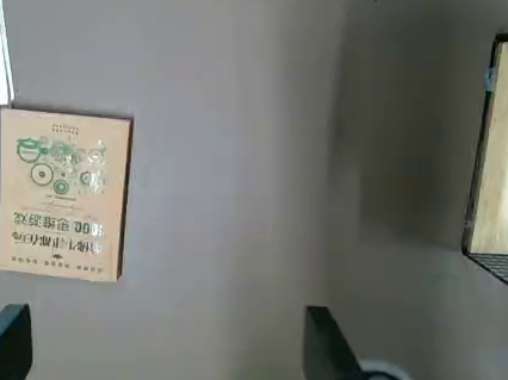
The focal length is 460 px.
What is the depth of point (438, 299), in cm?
66.3
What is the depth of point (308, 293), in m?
0.667
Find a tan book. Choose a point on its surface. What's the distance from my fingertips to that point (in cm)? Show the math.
Where the fingertips would meet: at (170, 312), depth ~ 15.6 cm
Tan book: at (62, 161), depth ~ 62.5 cm
Ahead = object depth - fingertip depth = 62.5 - 15.6 = 46.9 cm
Right of the fingertips ~ -17.1 cm
Down from the fingertips ~ -5.2 cm
Distance = sqrt(ahead**2 + right**2 + down**2) = sqrt(46.9**2 + (-17.1)**2 + (-5.2)**2) = 50.2 cm
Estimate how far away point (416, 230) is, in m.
0.644
